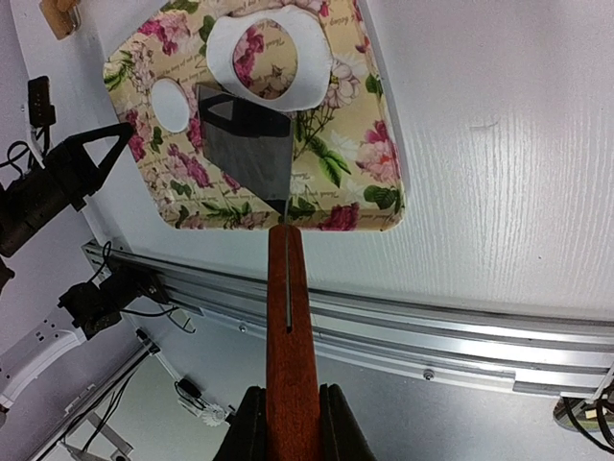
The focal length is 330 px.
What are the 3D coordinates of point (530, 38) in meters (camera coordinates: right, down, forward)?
(0.122, -0.102, 0.125)

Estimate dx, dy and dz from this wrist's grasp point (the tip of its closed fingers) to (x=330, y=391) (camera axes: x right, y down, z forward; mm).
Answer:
(7, -5, -6)

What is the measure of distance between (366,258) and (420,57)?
16.1 cm

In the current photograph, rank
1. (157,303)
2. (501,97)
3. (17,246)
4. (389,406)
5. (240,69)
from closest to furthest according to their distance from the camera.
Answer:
1. (501,97)
2. (240,69)
3. (17,246)
4. (389,406)
5. (157,303)

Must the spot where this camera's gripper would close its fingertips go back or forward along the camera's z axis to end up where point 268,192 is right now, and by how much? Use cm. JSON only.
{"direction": "forward", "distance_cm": 14.1}

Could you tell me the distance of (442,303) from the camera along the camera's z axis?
0.824 ft

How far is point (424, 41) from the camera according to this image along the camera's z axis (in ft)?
0.517

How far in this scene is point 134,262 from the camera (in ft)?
1.739

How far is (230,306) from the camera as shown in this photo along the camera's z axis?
0.413 metres

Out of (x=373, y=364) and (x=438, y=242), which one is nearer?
(x=438, y=242)

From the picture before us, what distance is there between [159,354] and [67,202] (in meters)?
0.636

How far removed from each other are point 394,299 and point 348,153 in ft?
0.440

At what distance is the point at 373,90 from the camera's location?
0.614ft

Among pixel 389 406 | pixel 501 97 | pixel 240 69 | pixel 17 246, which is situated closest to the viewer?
pixel 501 97

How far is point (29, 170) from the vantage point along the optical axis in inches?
10.61

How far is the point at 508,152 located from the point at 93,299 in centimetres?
57.9

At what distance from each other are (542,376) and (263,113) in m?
0.312

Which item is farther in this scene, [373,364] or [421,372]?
[373,364]

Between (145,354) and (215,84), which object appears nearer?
(215,84)

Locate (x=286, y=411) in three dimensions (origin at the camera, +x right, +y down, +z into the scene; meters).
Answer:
(-0.004, 0.048, 0.079)

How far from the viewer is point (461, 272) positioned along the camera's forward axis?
0.225m

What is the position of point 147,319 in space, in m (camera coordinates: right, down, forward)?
(-0.353, 0.203, 0.690)

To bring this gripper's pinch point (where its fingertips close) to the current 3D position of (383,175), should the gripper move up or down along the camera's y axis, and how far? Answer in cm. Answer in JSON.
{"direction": "up", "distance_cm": 8.9}

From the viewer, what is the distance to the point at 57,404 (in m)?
0.558

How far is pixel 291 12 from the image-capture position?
178 mm

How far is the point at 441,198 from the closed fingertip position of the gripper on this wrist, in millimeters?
162

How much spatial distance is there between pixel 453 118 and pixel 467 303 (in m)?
0.146
